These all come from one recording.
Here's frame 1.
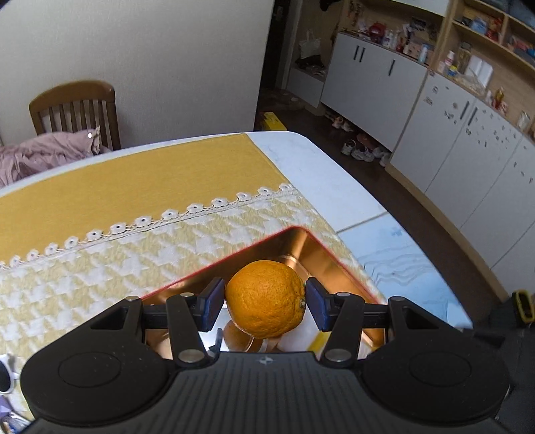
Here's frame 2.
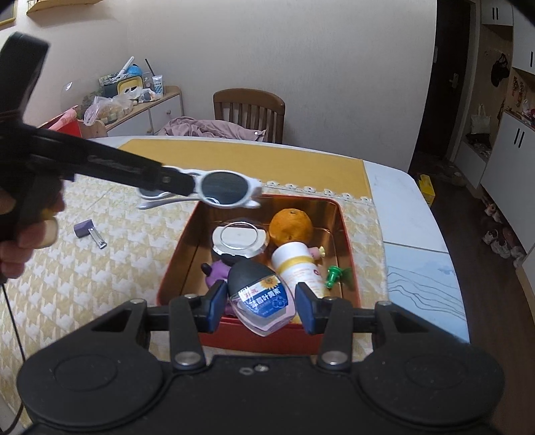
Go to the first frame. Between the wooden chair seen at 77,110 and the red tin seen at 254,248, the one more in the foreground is the red tin.
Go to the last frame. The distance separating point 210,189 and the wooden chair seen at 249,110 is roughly 110.0 centimetres.
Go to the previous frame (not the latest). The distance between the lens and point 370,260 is 31.5 centimetres.
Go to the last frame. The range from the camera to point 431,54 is 75.0 centimetres.
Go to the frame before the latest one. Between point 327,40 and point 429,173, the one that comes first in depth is point 429,173.
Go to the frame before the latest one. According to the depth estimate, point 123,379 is 4.5 centimetres from the camera.
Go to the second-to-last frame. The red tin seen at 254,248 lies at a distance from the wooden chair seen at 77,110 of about 99.8 centimetres.
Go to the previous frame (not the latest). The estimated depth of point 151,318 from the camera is 8.8 centimetres.
